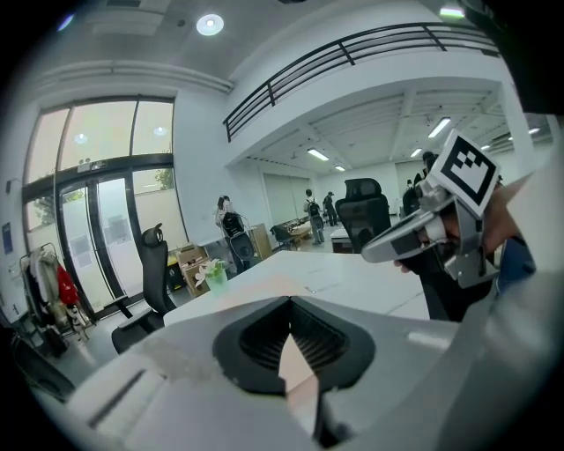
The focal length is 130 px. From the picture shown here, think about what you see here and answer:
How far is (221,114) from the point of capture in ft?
8.49

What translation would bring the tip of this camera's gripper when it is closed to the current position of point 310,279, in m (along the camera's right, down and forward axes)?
(0.082, 0.128, 0.344)

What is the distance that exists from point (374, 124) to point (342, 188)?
3.13 m

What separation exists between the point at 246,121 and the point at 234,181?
1.40 m

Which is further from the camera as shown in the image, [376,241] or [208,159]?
[208,159]

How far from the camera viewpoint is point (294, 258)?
674 millimetres

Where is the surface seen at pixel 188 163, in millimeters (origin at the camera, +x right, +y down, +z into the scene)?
(-2005, -1366, 2201)

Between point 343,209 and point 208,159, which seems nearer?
point 343,209

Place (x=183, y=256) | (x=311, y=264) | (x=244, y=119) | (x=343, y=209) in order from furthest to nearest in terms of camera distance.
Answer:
1. (x=244, y=119)
2. (x=183, y=256)
3. (x=343, y=209)
4. (x=311, y=264)

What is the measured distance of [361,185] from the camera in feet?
2.94

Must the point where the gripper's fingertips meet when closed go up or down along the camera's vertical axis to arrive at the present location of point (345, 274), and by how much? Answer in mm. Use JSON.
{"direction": "down", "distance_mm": 104}

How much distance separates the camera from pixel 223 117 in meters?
2.63

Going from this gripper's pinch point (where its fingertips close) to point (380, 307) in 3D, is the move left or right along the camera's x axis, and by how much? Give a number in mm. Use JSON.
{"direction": "right", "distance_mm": 214}

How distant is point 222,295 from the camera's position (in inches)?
16.41

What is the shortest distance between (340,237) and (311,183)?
160.39 inches

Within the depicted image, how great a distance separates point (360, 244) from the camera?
37.29 inches

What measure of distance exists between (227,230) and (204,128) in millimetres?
2589

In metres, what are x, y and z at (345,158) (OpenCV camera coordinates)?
(2.203, -2.580, 4.255)

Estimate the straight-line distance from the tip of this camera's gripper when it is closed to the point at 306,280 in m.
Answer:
0.37

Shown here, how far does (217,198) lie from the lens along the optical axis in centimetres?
270.3

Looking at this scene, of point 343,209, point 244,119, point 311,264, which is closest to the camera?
point 311,264

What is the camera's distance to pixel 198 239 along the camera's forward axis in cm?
241.5

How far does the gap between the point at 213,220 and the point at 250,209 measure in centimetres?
101.8

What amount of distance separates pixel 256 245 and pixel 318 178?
4.43 metres

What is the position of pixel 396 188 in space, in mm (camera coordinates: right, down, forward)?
(4158, -1529, 4013)

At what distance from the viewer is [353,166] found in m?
4.60
